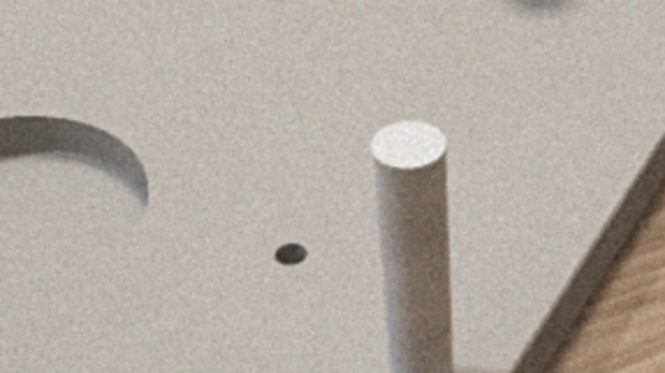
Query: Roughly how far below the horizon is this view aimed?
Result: roughly 39 deg
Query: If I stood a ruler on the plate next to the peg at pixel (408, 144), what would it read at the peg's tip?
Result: roughly 46 mm
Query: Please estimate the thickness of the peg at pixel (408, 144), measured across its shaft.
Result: roughly 10 mm
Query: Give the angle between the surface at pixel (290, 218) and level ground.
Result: roughly 0 deg
